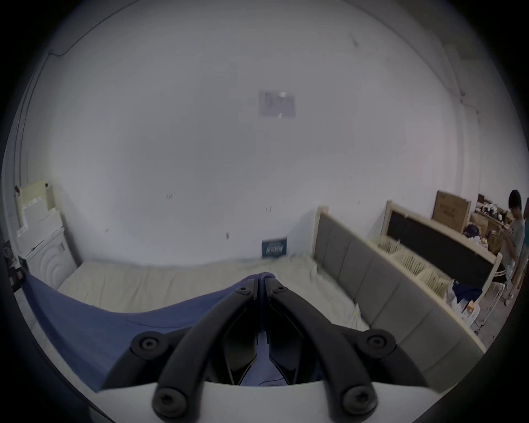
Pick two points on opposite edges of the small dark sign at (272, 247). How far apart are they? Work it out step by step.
Real span ≈ 17.3 cm
Edges: (262, 248), (286, 247)
Apparent span = √((286 − 262)² + (248 − 247)²) = 24 px
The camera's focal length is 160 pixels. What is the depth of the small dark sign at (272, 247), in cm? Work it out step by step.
Distance = focal length × real span ÷ apparent span = 160 × 17.3 ÷ 24 = 115.3 cm
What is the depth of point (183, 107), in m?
0.684
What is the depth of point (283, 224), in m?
1.028
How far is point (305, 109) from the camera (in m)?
0.816
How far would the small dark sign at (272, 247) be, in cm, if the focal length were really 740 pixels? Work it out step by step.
Distance = focal length × real span ÷ apparent span = 740 × 17.3 ÷ 24 = 533.4 cm
